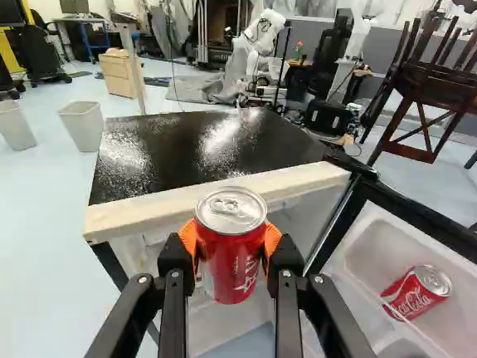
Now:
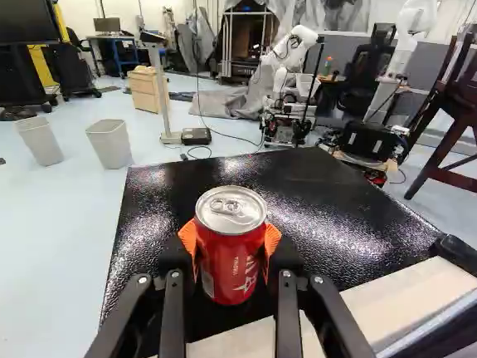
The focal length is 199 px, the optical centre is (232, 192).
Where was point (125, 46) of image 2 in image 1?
[95, 29]
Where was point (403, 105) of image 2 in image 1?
[367, 88]
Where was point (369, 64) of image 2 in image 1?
[332, 48]
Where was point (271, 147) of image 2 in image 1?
hidden
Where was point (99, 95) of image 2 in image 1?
[70, 81]
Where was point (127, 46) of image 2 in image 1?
[97, 29]
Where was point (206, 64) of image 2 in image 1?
[182, 49]
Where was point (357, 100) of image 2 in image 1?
[324, 83]
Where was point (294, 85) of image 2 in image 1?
[266, 70]
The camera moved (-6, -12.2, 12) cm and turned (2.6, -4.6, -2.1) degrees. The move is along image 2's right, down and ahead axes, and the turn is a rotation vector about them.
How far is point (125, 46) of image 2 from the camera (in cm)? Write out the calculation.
In image 1: (95, 29)
Lens distortion: small
Corrected for the turn = (95, 29) rotated by (-2.6, 4.6, 2.1) degrees = (127, 47)
Shift in x = 127 − 125 = 2 px, too small to triangulate
Estimated depth ≈ 528.5 cm
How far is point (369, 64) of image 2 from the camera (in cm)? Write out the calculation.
In image 1: (332, 48)
Lens distortion: small
Corrected for the turn = (332, 48) rotated by (-2.6, 4.6, 2.1) degrees = (355, 59)
Shift in x = 355 − 369 = -14 px
Pixels from centre = 355 − 232 = 123 px
Depth = (focal length × move right − pixels from centre × move ahead) / shift = (199 × (-6) − 123 × 12) / (-14) = (-1194 − 1476) / (-14) = -2670 / (-14) = 190.7 cm
